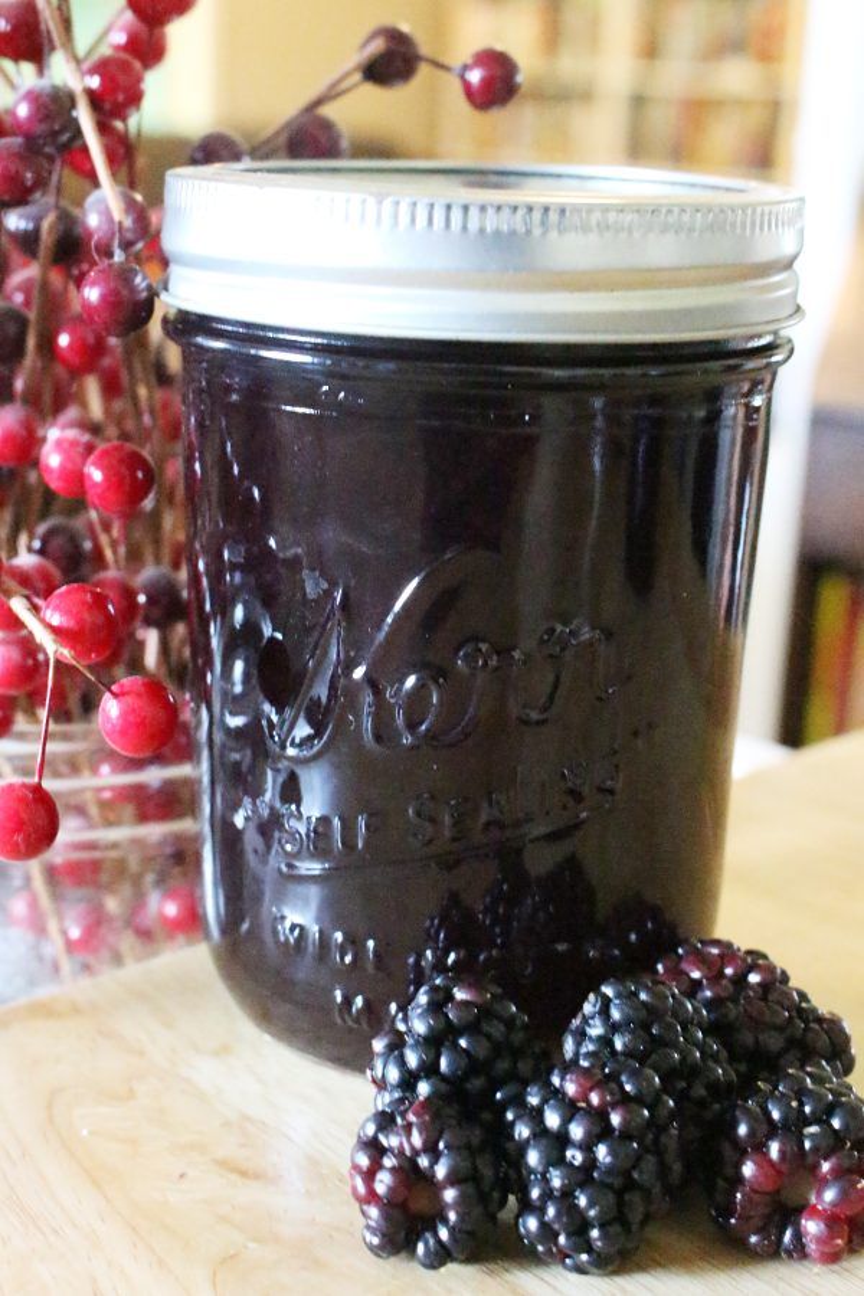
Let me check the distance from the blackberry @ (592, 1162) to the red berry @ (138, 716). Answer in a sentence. The distance of the blackberry @ (592, 1162) from the red berry @ (138, 716) is about 90 mm.
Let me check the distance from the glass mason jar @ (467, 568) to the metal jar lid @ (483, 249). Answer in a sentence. The distance of the glass mason jar @ (467, 568) from the metal jar lid @ (483, 249) is about 45 mm.
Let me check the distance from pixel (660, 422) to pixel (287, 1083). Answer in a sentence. The distance of pixel (660, 422) from pixel (287, 1083) is about 123 mm.
